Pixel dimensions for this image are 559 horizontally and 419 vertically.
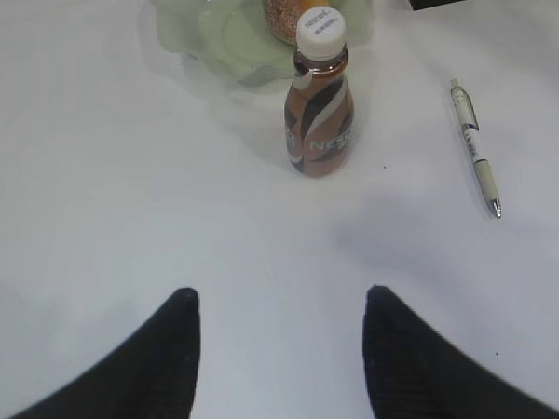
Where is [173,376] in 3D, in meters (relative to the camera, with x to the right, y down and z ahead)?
(-0.022, 0.034, 0.094)

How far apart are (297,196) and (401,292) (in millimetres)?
123

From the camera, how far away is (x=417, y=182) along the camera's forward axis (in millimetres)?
422

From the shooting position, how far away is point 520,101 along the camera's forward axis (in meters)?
0.449

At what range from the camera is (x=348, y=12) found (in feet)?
1.525

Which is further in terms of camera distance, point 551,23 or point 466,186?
point 551,23

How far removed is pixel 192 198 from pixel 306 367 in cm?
18.1

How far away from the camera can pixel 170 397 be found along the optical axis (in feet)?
0.306

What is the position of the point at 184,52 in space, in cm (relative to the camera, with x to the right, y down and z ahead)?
(-9.4, -15.5, 44.9)

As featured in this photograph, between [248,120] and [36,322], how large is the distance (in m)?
0.264

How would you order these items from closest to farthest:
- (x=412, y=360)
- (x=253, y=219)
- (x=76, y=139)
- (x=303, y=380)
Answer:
(x=412, y=360) < (x=303, y=380) < (x=253, y=219) < (x=76, y=139)

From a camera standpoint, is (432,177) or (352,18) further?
(352,18)

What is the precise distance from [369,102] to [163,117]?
0.687 feet

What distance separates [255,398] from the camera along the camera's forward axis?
361 mm

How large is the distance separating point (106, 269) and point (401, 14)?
40.0 cm

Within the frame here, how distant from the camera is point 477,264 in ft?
1.281

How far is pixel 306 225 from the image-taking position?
41.2 cm

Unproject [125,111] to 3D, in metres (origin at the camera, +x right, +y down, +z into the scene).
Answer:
(-0.160, -0.102, 0.472)

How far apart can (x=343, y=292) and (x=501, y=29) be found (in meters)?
0.328

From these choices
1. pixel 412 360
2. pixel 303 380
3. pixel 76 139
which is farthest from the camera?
pixel 76 139

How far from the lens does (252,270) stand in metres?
0.400

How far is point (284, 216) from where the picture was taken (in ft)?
1.368
